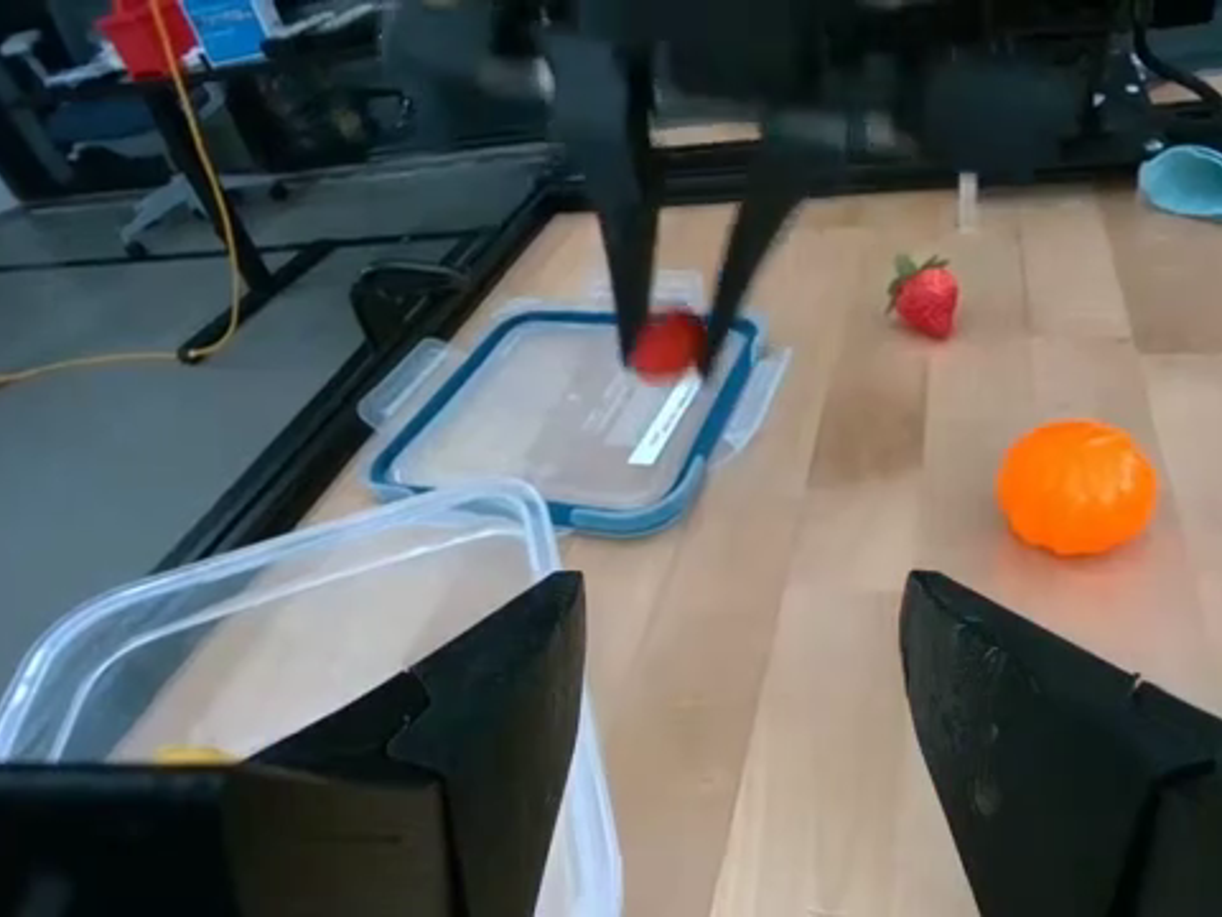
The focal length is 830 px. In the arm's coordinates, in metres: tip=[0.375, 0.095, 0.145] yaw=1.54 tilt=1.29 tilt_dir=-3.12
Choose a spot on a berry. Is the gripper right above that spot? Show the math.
Berry: pixel (663, 345)
Spot straight below the gripper: below the image
Offset right in the image ≈ -0.022 m
Offset up in the image ≈ 0.152 m
Image right, in the arm's axes = (cos(yaw), sin(yaw)) = (cos(1.54), sin(1.54)) = (0.031, 1.000)
Image up, in the arm's axes = (-sin(yaw), cos(yaw)) = (-1.000, 0.031)
Move = offset right · image right + offset up · image up = -0.022 · (0.031, 1.000) + 0.152 · (-1.000, 0.031) = (-0.153, -0.017) m
Goal = tip + move = (0.375, 0.095) + (-0.153, -0.017) = (0.222, 0.078) m
Length of the move = √((-0.153)² + (-0.017)²) = 0.154 m
Lined up (within 0.02 m)? 0.154 ≥ 0.02, so no
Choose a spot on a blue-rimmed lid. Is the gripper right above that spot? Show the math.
Blue-rimmed lid: pixel (568, 421)
Spot straight below the gripper: below the image
Offset right in the image ≈ -0.089 m
Offset up in the image ≈ 0.269 m
Image right, in the arm's axes = (cos(yaw), sin(yaw)) = (cos(1.54), sin(1.54)) = (0.031, 1.000)
Image up, in the arm's axes = (-sin(yaw), cos(yaw)) = (-1.000, 0.031)
Move = offset right · image right + offset up · image up = -0.089 · (0.031, 1.000) + 0.269 · (-1.000, 0.031) = (-0.272, -0.081) m
Goal = tip + move = (0.375, 0.095) + (-0.272, -0.081) = (0.103, 0.014) m
Length of the move = √((-0.272)² + (-0.081)²) = 0.284 m
Lined up (within 0.02 m)? 0.284 ≥ 0.02, so no
